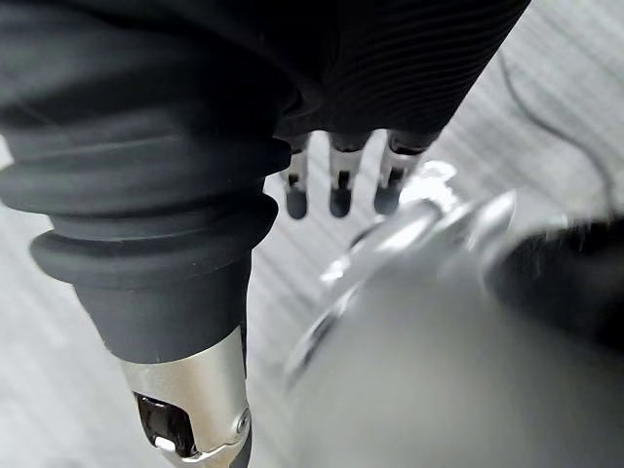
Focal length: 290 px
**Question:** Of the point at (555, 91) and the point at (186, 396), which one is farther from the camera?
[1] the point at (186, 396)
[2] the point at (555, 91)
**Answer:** [2] the point at (555, 91)

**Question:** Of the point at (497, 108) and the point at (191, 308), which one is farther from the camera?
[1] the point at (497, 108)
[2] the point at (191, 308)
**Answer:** [1] the point at (497, 108)

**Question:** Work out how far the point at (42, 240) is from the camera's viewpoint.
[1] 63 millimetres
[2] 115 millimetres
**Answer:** [1] 63 millimetres

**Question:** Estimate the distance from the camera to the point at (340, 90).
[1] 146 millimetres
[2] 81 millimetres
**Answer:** [2] 81 millimetres

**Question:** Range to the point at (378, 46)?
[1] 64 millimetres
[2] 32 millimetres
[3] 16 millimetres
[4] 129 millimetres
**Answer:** [1] 64 millimetres

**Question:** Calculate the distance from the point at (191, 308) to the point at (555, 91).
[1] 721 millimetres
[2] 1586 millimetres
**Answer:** [1] 721 millimetres

